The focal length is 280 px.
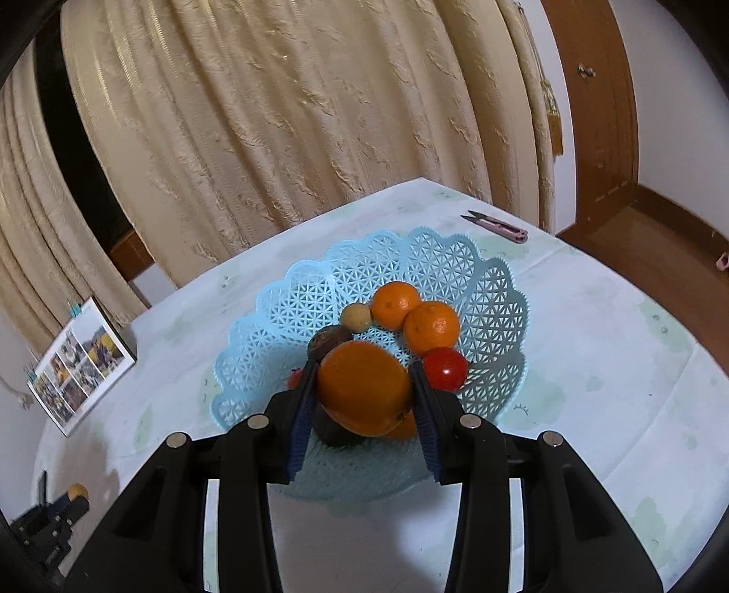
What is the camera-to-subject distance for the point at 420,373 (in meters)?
0.106

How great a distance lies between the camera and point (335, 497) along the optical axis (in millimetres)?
99

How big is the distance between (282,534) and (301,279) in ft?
0.696

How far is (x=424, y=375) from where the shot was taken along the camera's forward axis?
0.104 m

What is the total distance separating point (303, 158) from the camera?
621 mm

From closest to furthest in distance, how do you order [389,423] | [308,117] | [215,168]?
[389,423]
[308,117]
[215,168]

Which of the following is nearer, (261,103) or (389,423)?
(389,423)

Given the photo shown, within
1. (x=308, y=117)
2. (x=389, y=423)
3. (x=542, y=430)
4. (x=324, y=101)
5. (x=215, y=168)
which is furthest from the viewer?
(x=215, y=168)

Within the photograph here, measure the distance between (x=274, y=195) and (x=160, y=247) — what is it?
0.316 m

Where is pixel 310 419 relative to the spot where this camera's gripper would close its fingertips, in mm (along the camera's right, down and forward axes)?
(-20, 8, -33)

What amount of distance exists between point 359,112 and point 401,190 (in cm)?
32.9

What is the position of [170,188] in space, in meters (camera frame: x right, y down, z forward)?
(-0.461, -0.269, 0.523)

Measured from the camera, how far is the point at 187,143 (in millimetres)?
422

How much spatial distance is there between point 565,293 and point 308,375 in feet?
0.698

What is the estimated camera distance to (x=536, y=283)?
0.690 feet

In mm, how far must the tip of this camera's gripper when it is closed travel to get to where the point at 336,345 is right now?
81

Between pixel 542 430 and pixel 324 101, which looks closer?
pixel 542 430

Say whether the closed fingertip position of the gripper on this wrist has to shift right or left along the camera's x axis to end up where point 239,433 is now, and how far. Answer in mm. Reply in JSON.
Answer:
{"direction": "left", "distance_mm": 37}

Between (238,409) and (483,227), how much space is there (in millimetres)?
304

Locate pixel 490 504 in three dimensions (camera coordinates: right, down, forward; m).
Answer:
(0.028, 0.045, 0.045)

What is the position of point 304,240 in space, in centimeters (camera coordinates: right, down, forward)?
(-8.9, -9.1, 42.3)

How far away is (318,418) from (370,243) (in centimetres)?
15.6

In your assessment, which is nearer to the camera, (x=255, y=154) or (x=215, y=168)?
(x=255, y=154)

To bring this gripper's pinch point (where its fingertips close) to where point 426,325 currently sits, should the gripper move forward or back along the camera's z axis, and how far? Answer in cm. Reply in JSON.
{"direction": "forward", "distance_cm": 4.7}

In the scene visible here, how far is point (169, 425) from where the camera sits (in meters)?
0.227

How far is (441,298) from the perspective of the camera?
0.706ft

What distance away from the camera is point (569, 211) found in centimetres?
106.0
